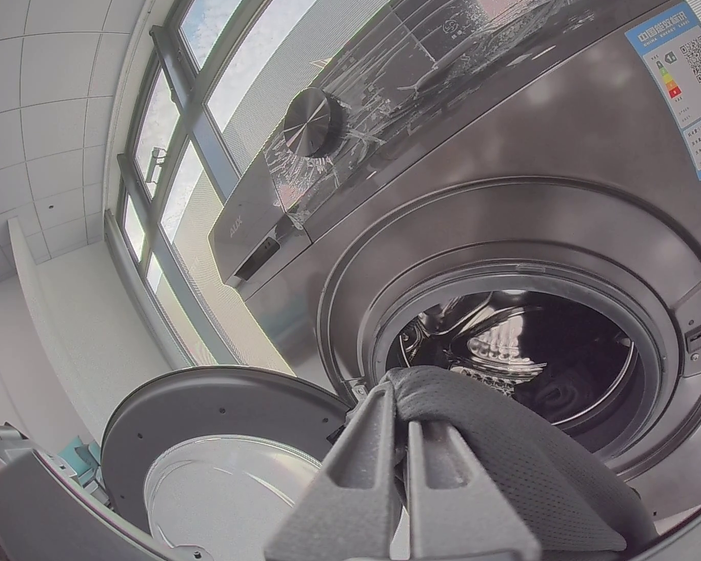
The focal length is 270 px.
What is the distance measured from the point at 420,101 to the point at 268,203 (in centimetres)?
18.5

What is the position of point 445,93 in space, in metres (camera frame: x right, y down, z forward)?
(0.059, -0.122, 0.140)

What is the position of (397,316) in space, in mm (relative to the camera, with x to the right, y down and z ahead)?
(45, 35, 259)

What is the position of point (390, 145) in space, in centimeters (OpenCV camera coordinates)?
(2.8, -9.9, 18.0)

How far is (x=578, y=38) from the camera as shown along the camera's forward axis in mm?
80

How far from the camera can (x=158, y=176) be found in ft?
6.623

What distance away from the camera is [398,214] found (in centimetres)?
20.8

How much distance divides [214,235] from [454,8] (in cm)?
39.8

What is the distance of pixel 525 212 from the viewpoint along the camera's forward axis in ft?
0.507

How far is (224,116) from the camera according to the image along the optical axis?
139.7 cm

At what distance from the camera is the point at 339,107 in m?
0.186

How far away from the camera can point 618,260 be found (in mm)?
131

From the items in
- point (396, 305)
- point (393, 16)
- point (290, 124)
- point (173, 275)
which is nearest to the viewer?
point (393, 16)

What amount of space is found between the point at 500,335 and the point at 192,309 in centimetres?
269.2

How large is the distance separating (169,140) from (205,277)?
3.746ft

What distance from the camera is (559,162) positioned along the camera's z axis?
0.409 feet

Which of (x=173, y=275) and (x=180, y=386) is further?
(x=173, y=275)

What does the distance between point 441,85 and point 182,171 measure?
7.501ft

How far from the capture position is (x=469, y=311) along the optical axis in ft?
1.750

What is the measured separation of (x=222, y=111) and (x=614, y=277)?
6.214 ft

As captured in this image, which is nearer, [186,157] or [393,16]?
[393,16]

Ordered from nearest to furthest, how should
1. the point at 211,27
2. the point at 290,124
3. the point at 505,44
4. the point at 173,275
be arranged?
1. the point at 505,44
2. the point at 290,124
3. the point at 211,27
4. the point at 173,275

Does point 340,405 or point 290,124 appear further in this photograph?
point 340,405
